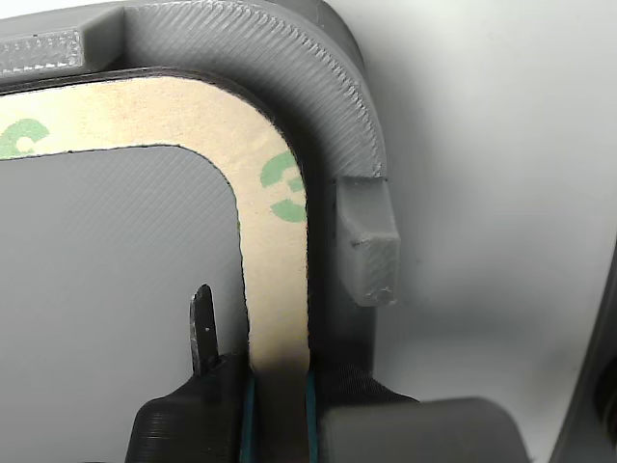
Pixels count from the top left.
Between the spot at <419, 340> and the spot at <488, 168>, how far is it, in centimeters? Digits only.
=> 5.8
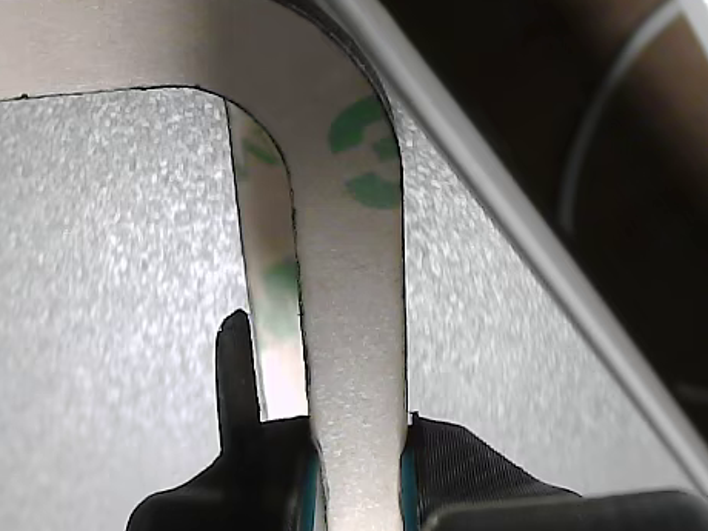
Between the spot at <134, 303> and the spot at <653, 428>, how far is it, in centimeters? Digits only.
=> 10.1
